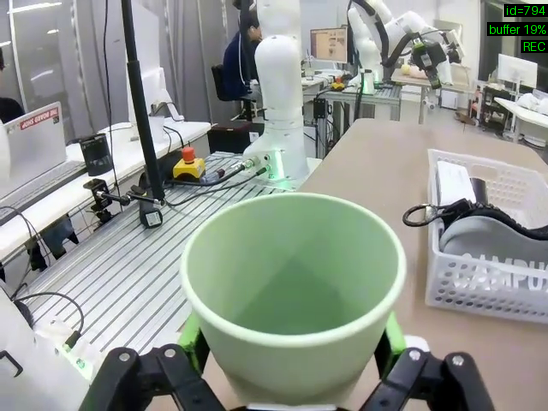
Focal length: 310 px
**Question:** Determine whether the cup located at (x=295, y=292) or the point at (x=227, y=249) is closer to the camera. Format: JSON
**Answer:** {"answer": "point at (x=227, y=249)"}

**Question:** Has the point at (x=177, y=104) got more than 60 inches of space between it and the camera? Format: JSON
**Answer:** {"answer": true}

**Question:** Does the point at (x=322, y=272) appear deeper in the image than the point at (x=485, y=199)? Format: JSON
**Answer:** {"answer": false}

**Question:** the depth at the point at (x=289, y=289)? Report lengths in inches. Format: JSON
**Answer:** {"answer_in": 6.2}

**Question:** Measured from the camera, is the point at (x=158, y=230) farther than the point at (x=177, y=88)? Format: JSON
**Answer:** {"answer": false}

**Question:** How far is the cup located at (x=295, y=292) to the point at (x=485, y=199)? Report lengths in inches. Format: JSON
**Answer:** {"answer_in": 13.9}

